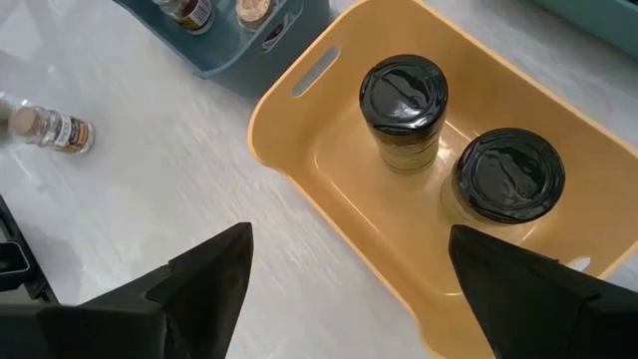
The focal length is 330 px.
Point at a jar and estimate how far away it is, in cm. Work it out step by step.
Location: (404, 86)
Edge pixels: (363, 114), (445, 114)
Span in the image = 445 - 363 = 82 px
Real span ≈ 3.9 cm
Distance = focal length · real span / span in the image = 330 · 3.9 / 82 = 15.7 cm
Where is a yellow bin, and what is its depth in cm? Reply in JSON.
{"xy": [311, 140], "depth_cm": 27.1}
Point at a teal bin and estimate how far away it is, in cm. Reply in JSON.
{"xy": [605, 16], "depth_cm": 20.7}
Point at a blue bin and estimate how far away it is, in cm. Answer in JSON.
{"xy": [235, 58], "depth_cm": 23.1}
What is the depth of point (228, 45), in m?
0.330
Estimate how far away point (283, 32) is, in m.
0.248
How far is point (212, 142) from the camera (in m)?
0.315
